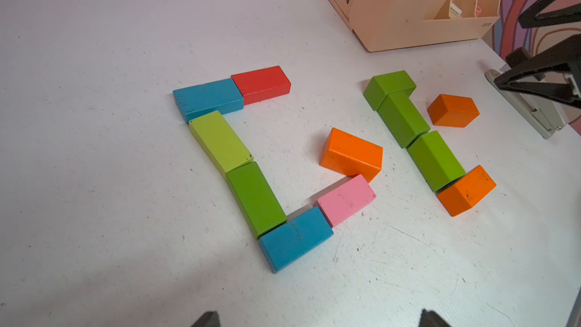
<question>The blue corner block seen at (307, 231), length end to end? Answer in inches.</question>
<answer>2.4in.</answer>
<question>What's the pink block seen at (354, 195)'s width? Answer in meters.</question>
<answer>0.028m.</answer>
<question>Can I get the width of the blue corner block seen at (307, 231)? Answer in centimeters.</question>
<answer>2.9cm.</answer>
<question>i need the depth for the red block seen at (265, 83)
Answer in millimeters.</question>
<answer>277mm.</answer>
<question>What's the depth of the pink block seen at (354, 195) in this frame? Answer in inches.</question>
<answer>9.7in.</answer>
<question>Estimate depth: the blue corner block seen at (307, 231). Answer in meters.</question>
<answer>0.217m.</answer>
